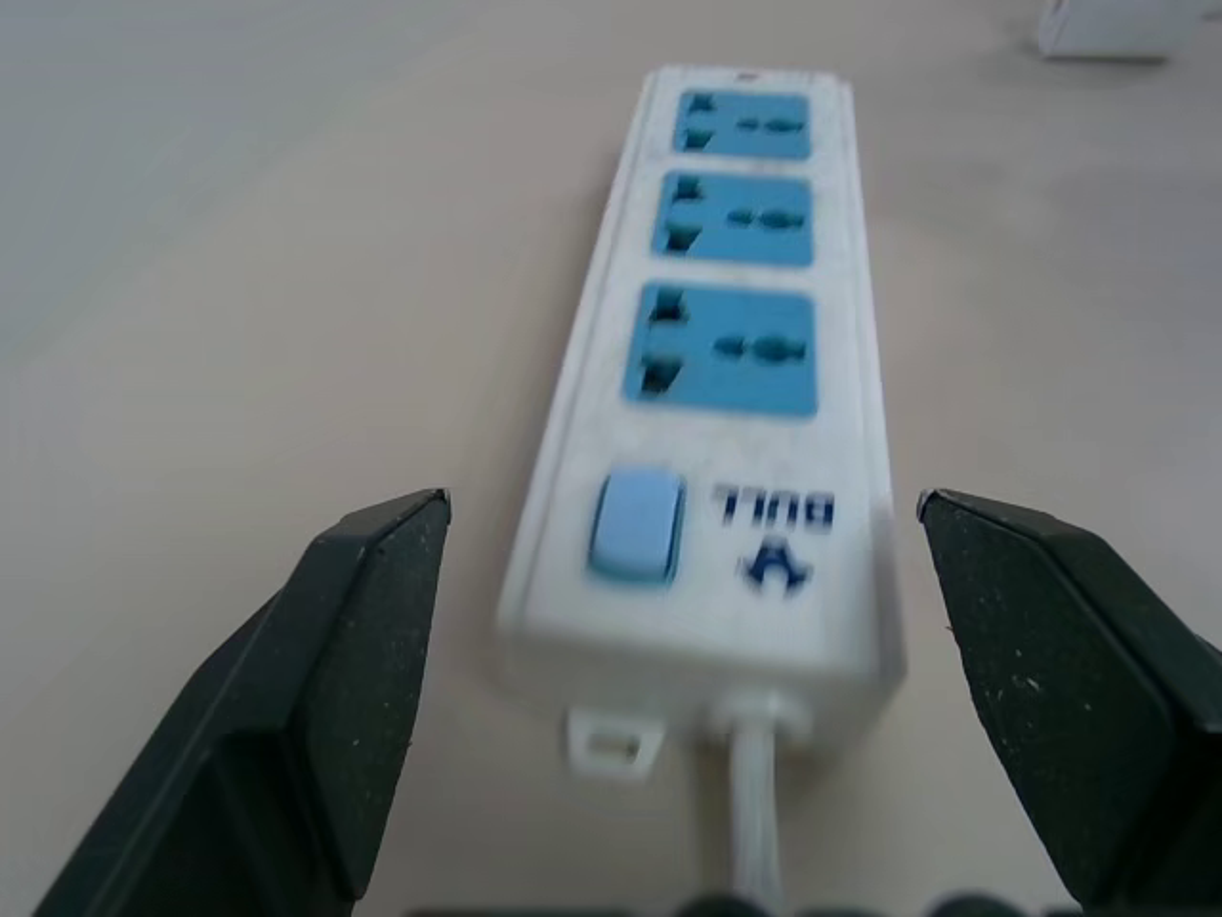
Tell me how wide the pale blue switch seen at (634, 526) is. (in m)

0.012

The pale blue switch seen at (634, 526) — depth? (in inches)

4.2

